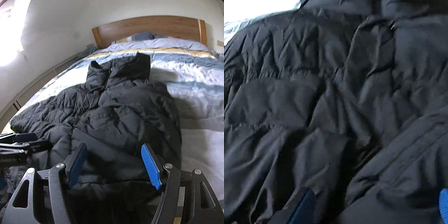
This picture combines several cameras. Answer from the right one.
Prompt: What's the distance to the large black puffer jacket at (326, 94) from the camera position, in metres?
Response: around 0.222 metres

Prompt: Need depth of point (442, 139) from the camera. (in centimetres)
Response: around 12.4 centimetres

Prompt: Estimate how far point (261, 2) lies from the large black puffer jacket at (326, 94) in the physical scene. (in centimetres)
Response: around 45.5 centimetres

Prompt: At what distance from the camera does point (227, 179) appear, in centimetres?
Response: around 15.0 centimetres

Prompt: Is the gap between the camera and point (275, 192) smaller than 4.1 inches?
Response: no

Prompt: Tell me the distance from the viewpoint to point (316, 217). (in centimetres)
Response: around 13.3 centimetres

